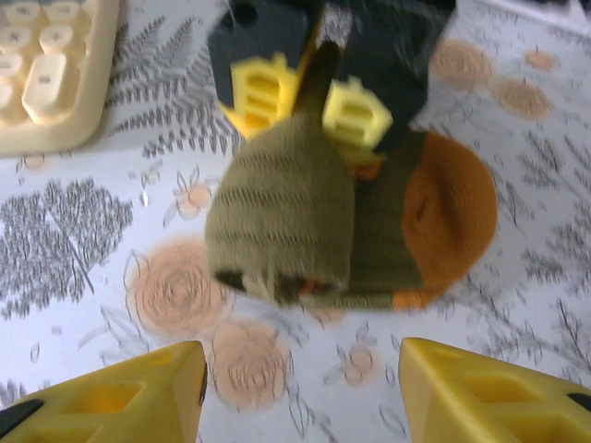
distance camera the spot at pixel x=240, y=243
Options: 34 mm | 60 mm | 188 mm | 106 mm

106 mm

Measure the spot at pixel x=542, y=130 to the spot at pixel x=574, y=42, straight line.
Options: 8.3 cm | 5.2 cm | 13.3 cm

8.3 cm

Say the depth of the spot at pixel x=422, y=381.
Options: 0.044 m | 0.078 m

0.078 m

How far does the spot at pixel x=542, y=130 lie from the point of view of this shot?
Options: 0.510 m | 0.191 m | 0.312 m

0.191 m

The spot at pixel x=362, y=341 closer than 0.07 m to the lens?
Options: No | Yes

No

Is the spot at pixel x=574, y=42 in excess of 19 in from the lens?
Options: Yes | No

No

